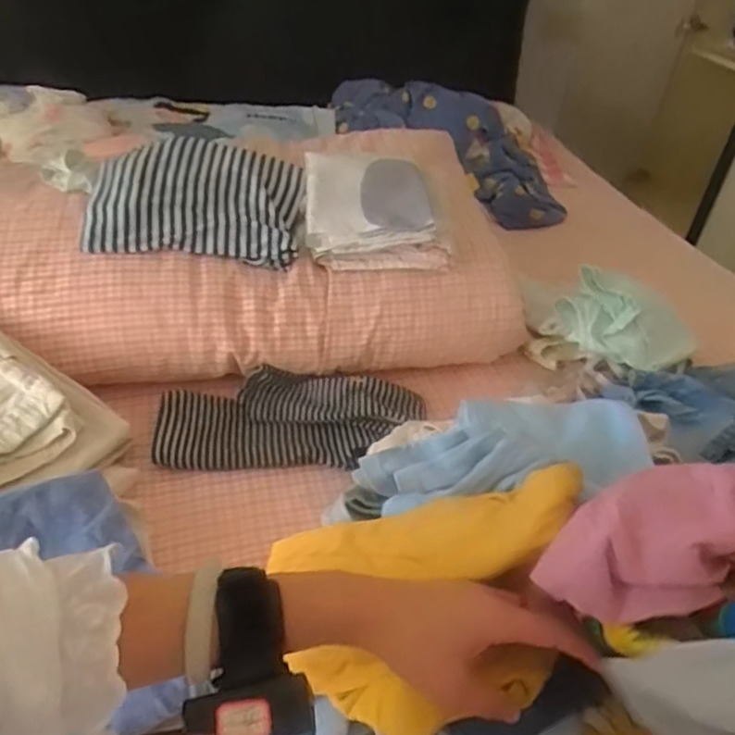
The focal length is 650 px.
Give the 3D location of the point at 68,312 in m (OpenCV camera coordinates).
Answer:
(-0.342, -0.063, 0.745)

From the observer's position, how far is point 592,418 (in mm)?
627

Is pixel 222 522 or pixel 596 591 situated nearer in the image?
pixel 596 591

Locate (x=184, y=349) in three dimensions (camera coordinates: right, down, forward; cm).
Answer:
(-21.7, -2.1, 77.0)

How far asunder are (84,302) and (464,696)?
592 mm

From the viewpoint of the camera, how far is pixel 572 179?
160.4cm

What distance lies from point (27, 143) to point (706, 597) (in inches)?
48.95

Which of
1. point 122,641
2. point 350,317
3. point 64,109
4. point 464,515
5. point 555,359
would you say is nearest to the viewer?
point 122,641

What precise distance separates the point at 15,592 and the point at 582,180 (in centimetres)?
155.6

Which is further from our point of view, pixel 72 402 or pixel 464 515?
pixel 72 402

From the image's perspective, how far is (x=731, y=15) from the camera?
2.192 m

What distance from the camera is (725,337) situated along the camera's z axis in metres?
1.101

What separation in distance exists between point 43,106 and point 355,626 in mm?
1170

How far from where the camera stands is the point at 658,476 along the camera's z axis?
410 mm

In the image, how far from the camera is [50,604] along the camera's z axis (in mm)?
318

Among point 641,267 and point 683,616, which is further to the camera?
point 641,267

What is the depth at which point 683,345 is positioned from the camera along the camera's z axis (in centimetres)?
90.5

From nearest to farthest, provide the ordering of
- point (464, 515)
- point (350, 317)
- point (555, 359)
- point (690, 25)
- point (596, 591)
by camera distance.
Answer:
point (596, 591), point (464, 515), point (350, 317), point (555, 359), point (690, 25)

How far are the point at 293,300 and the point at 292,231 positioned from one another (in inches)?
3.90

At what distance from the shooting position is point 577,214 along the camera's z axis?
1375mm

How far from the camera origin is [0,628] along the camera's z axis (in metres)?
0.305

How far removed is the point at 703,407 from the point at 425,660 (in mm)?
567

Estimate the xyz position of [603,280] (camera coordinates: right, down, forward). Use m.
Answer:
(0.333, -0.124, 0.920)
